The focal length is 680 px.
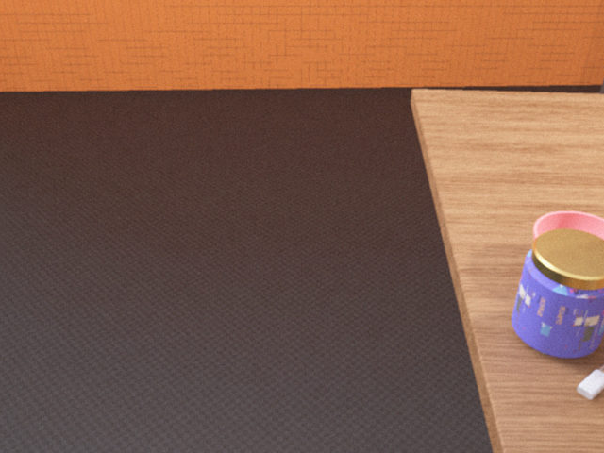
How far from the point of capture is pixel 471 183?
2.991 feet

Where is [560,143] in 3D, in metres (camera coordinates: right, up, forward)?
(0.387, 0.124, 1.011)

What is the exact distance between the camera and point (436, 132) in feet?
3.406

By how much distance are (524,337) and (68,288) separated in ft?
5.341

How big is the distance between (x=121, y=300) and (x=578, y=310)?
156.8 centimetres

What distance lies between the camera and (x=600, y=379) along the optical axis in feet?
1.999

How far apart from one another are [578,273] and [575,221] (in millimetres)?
208

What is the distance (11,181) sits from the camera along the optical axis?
2.510 metres

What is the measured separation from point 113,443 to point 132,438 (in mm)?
42

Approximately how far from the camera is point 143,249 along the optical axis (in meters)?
2.170

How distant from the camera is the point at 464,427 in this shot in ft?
5.229

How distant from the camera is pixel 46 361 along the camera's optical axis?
5.792ft

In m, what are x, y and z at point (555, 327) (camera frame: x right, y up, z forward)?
(0.232, -0.093, 0.619)

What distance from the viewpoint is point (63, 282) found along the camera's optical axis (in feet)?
6.665
